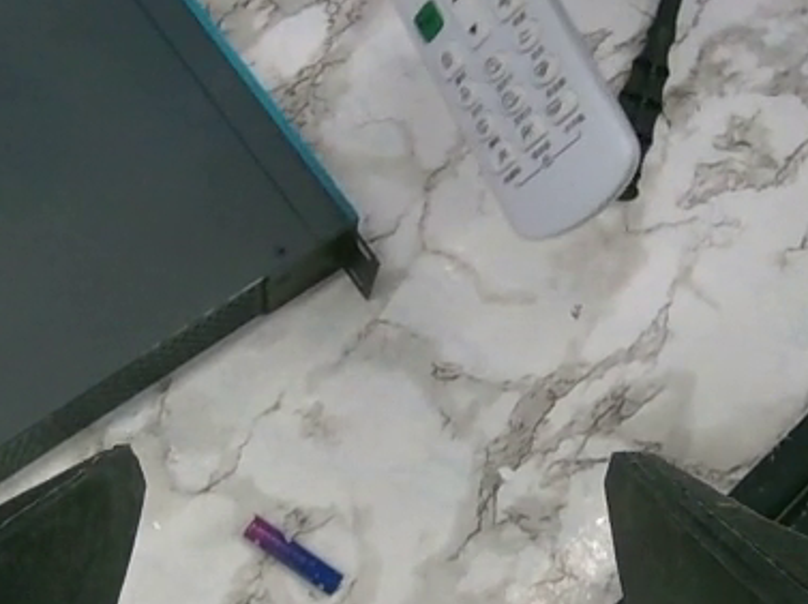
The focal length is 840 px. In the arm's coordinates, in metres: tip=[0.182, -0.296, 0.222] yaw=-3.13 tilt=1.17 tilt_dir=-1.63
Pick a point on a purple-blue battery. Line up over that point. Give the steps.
Purple-blue battery: at (294, 555)
Spot straight below the gripper: (316, 557)
Error right in the picture ≈ -0.009 m
Error up in the picture ≈ 0.001 m
Picture right, in the arm's axes = (cos(yaw), sin(yaw)) = (cos(-3.13), sin(-3.13)) = (-1.000, -0.012)
Picture up, in the arm's axes = (-sin(yaw), cos(yaw)) = (0.012, -1.000)
Move = error right × picture right + error up × picture up = -0.009 × (-1.000, -0.012) + 0.001 × (0.012, -1.000) = (0.009, -0.001) m
New position = tip + move = (0.182, -0.296) + (0.009, -0.001) = (0.191, -0.297) m
Length of the move = √(0.009² + (-0.001)²) = 0.009 m
Lined up before the move (within 0.02 m)? 0.009 < 0.02, so yes
